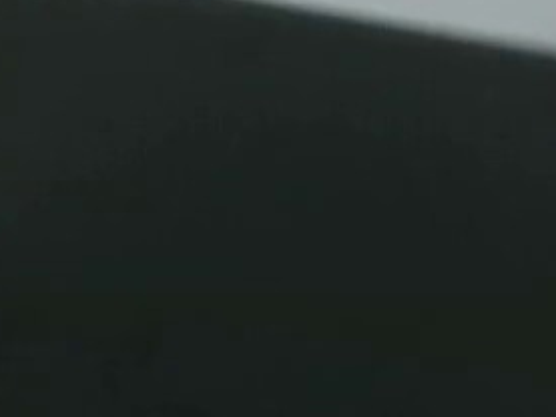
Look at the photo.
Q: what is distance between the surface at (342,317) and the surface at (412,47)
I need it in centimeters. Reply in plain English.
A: From the surface at (342,317) to the surface at (412,47) it is 17.8 cm.
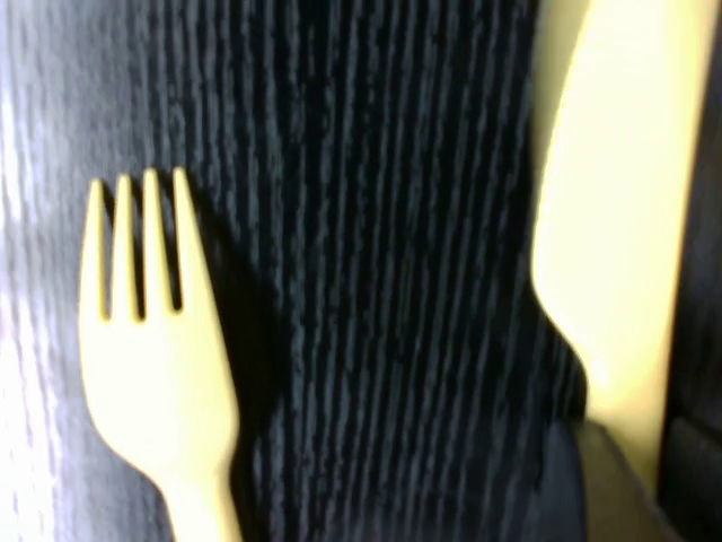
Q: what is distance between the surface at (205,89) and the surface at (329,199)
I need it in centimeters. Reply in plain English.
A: From the surface at (205,89) to the surface at (329,199) it is 2.5 cm.
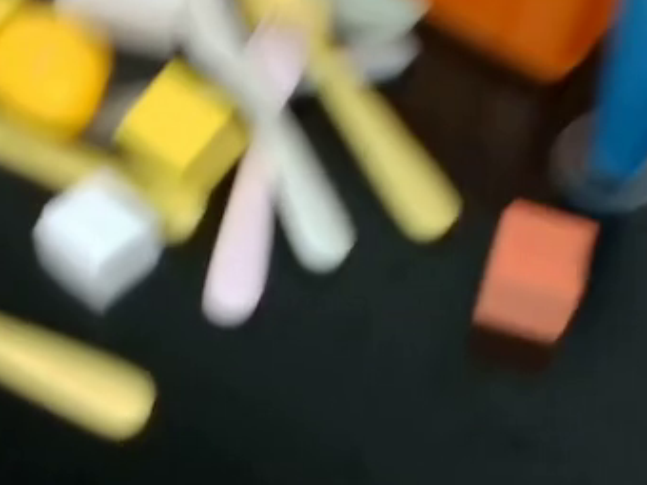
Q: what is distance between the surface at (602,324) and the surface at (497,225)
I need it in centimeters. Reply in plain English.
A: From the surface at (602,324) to the surface at (497,225) it is 6.4 cm.
